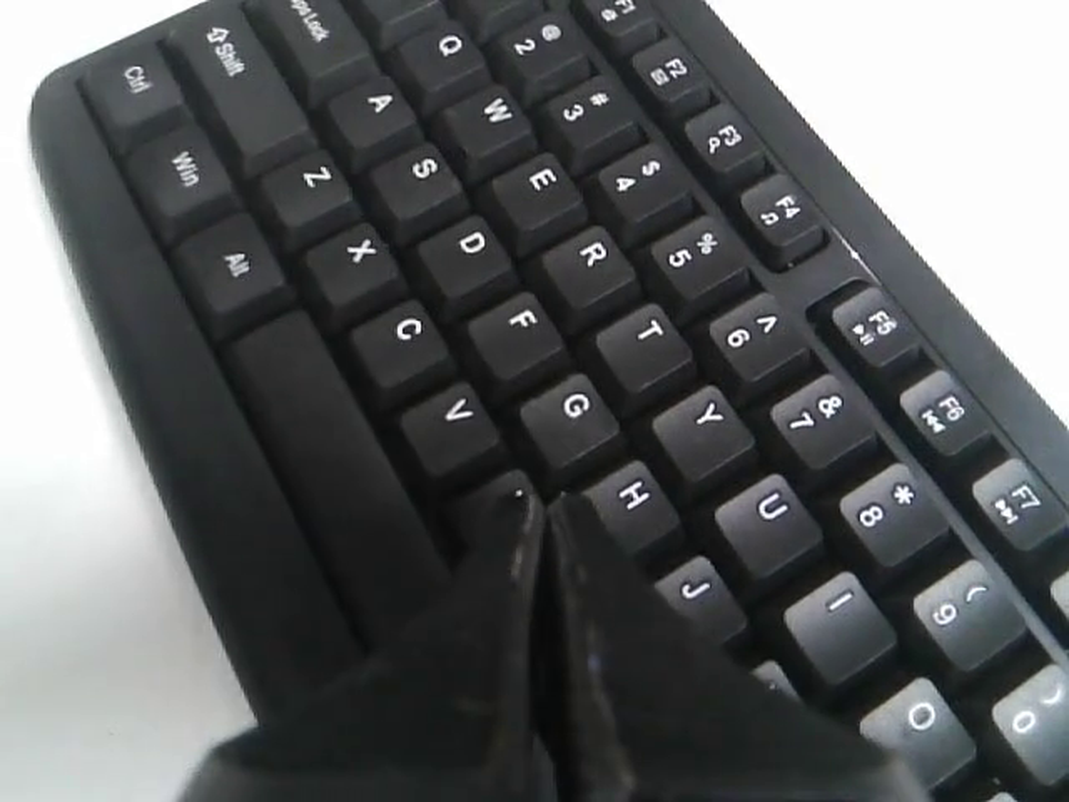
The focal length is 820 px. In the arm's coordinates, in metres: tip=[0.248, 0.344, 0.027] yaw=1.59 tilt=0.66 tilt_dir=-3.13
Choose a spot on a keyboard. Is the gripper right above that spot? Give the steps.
Keyboard: pixel (418, 259)
Going straight down, the gripper lands at: (540, 603)
Gap right in the image ~ -0.023 m
Gap up in the image ~ 0.062 m
Image right, in the arm's axes = (cos(yaw), sin(yaw)) = (cos(1.59), sin(1.59)) = (-0.019, 1.000)
Image up, in the arm's axes = (-sin(yaw), cos(yaw)) = (-1.000, -0.019)
Move = gap right * image right + gap up * image up = -0.023 * (-0.019, 1.000) + 0.062 * (-1.000, -0.019) = (-0.062, -0.024) m
Goal = tip + move = (0.248, 0.344) + (-0.062, -0.024) = (0.186, 0.320) m
Length of the move = sqrt((-0.062)**2 + (-0.024)**2) = 0.066 m
Lined up (within 0.02 m)? 0.066 >= 0.02, so no
